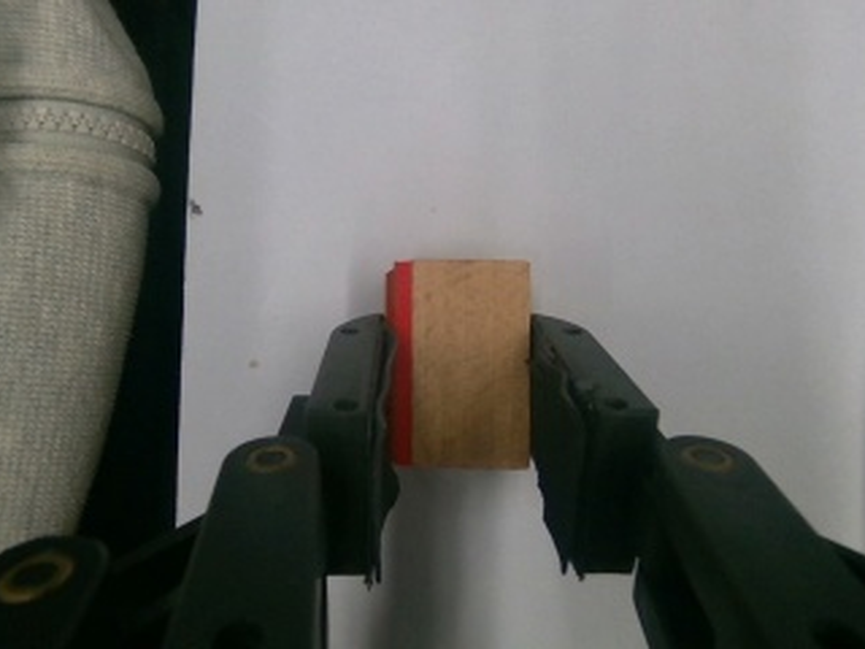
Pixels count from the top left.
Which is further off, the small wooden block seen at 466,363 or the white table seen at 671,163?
the white table
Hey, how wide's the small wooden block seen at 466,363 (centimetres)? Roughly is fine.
approx. 2 cm
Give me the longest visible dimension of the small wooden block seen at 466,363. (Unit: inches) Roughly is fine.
approx. 1 in
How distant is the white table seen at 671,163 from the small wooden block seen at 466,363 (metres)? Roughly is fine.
approx. 0.07 m
